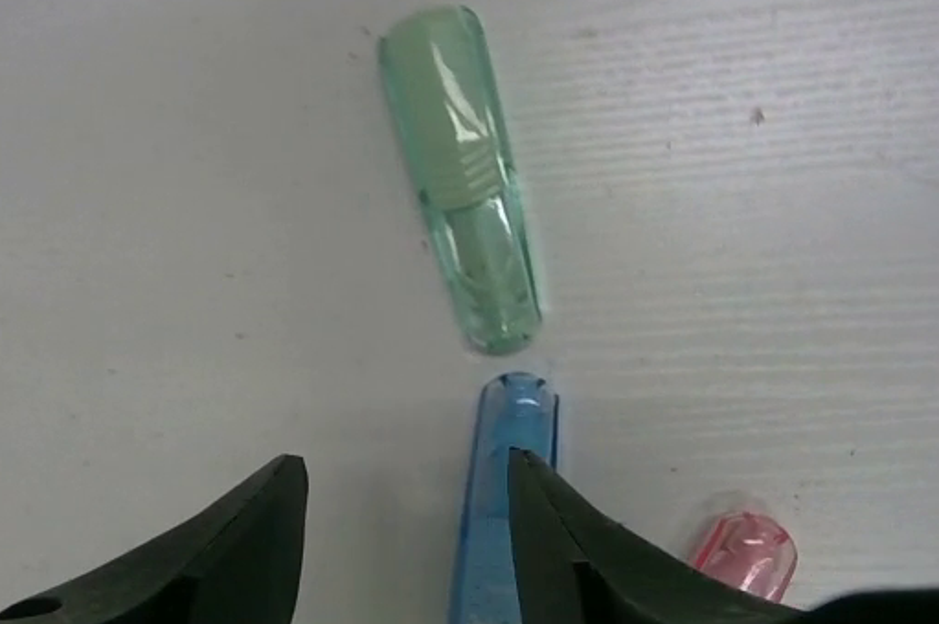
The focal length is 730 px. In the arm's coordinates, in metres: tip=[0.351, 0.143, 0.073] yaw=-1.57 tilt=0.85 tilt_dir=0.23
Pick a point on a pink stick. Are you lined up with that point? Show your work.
Pink stick: pixel (745, 551)
Spot straight below the gripper: (459, 434)
Error right in the picture ~ 0.072 m
Error up in the picture ~ -0.026 m
Picture right, in the arm's axes = (cos(yaw), sin(yaw)) = (cos(-1.57), sin(-1.57)) = (0.001, -1.000)
Picture up, in the arm's axes = (-sin(yaw), cos(yaw)) = (1.000, 0.001)
Move = error right * picture right + error up * picture up = 0.072 * (0.001, -1.000) + (-0.026) * (1.000, 0.001) = (-0.026, -0.072) m
Target = tip + move = (0.351, 0.143) + (-0.026, -0.072) = (0.325, 0.071) m
Length of the move = sqrt((-0.026)**2 + (-0.072)**2) = 0.077 m
Lined up (within 0.02 m)? 0.077 >= 0.02, so no
